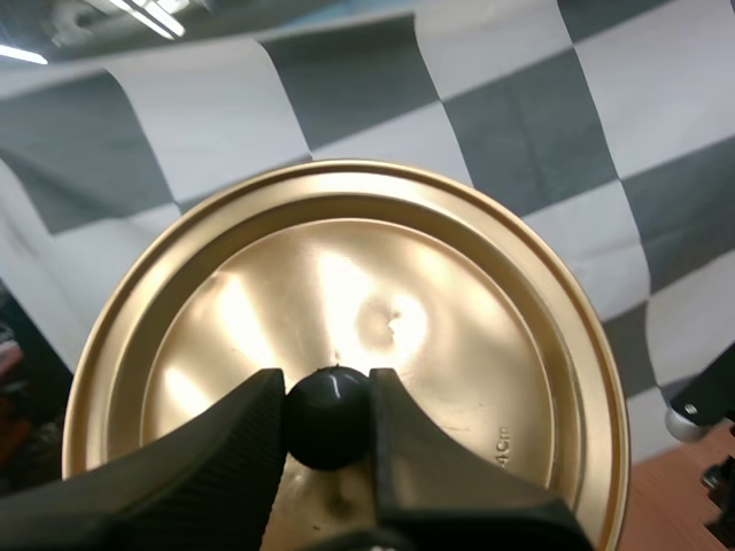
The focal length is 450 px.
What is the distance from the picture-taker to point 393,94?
0.494 metres

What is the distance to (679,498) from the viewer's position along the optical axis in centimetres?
54.2

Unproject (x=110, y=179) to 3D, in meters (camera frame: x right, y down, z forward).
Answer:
(-0.287, -0.103, 0.480)

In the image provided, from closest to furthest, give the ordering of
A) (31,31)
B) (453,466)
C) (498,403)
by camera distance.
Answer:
(453,466) → (498,403) → (31,31)

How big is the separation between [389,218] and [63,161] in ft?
1.545

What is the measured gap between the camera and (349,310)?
155 millimetres

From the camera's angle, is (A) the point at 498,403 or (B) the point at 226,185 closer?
(A) the point at 498,403

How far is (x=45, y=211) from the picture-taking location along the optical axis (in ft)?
1.583

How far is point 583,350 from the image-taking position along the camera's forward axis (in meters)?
0.138

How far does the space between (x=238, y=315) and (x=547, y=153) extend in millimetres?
446

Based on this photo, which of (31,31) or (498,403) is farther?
(31,31)

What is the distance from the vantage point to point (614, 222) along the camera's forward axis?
1.669 feet

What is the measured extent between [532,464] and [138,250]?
48.8cm

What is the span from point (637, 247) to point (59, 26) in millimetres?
684

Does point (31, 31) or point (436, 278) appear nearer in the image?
point (436, 278)

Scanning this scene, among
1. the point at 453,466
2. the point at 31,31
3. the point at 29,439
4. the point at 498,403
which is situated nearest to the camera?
the point at 453,466

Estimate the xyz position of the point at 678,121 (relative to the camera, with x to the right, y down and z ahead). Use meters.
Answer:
(0.332, -0.169, 0.485)

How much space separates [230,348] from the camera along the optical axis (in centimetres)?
15.4

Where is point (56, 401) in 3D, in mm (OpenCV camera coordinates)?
(-1866, 742, 2585)

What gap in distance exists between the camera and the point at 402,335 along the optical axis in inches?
6.01

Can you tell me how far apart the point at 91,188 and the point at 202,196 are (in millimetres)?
119

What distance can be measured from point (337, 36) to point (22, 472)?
3.725 meters

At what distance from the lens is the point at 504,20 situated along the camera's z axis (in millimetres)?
487
